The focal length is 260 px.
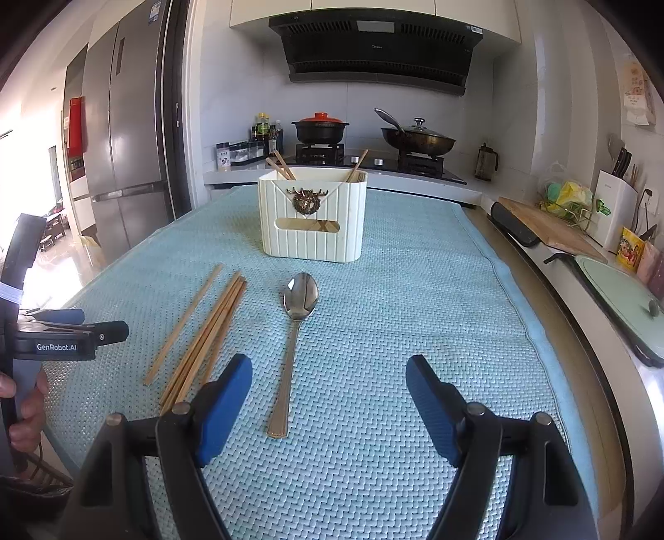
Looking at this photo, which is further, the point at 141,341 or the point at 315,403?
the point at 141,341

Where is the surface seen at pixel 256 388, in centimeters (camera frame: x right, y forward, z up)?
(-6.3, 20.7, -8.9)

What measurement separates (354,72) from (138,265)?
3.994 ft

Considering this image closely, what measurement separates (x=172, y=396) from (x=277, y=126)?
136.9 centimetres

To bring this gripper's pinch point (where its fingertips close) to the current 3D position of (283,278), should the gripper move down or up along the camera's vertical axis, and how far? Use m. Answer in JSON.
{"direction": "up", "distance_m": 0.049}

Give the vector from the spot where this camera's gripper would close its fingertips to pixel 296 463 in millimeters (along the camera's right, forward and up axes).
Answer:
(-24, 23, -91)

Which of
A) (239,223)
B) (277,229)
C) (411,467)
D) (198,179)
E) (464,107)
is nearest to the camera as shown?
(411,467)

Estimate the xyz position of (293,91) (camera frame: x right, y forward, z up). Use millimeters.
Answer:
(-188, 1070, 1060)

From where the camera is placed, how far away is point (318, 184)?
0.324 m

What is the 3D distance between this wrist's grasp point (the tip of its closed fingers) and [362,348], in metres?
0.128

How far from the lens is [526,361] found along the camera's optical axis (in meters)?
0.220

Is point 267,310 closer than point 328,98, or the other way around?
point 267,310

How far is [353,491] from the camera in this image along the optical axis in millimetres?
134

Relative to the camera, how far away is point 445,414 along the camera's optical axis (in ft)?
0.228

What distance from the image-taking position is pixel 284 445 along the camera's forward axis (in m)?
0.165

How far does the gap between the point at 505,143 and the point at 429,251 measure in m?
0.947

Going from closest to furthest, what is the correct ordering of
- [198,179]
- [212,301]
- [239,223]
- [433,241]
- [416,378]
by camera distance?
[416,378] < [212,301] < [433,241] < [239,223] < [198,179]

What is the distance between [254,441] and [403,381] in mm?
139

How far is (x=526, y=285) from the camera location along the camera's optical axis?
1.155 ft

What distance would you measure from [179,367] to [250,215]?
44.0cm

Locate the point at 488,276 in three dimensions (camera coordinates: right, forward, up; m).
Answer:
(0.272, 0.371, 0.019)

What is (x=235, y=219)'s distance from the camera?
0.547 m

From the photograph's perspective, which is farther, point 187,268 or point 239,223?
point 239,223

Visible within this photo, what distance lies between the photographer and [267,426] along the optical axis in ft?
0.580

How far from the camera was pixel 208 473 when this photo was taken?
0.135 meters

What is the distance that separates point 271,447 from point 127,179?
1.321 meters

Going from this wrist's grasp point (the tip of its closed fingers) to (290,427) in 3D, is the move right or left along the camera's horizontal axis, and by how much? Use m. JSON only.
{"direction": "left", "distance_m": 0.031}
